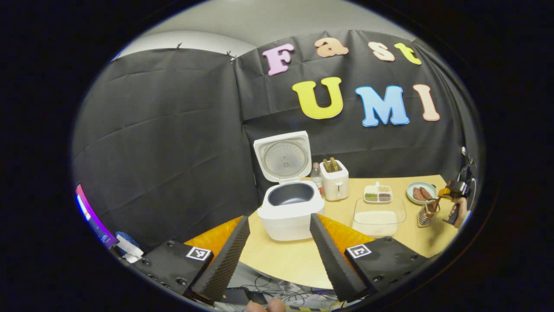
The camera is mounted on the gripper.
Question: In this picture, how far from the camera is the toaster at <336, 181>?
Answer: 667 mm

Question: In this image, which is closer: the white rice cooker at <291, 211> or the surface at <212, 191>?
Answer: The white rice cooker at <291, 211>

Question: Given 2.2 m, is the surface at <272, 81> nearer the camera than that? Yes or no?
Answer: Yes

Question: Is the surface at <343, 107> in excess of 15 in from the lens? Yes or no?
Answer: Yes

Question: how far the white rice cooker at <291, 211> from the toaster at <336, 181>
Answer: 348 mm

